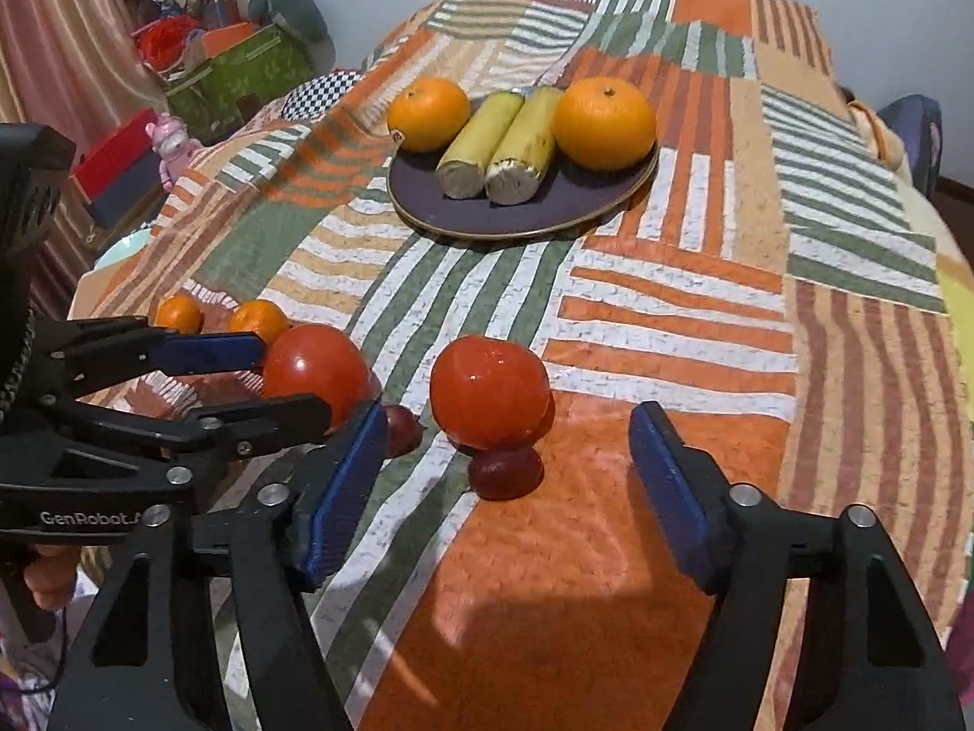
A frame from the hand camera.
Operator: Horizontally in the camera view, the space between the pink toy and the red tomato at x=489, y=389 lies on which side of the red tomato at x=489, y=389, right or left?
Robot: left
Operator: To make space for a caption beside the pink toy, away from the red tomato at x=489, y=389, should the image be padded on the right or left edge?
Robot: left
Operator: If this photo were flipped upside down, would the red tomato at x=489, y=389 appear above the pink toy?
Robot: yes
